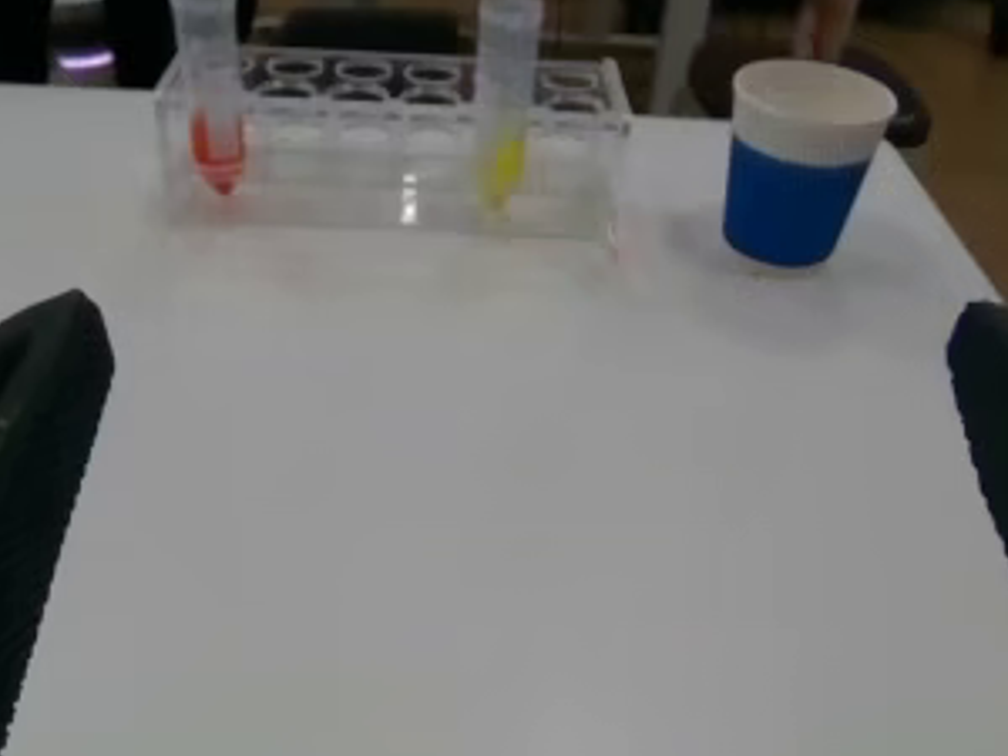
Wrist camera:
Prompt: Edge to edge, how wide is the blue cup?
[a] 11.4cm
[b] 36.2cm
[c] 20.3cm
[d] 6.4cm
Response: [d] 6.4cm

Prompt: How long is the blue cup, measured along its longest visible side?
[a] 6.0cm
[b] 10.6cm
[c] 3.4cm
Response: [b] 10.6cm

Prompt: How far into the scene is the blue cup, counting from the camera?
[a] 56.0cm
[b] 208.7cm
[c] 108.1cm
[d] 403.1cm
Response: [a] 56.0cm

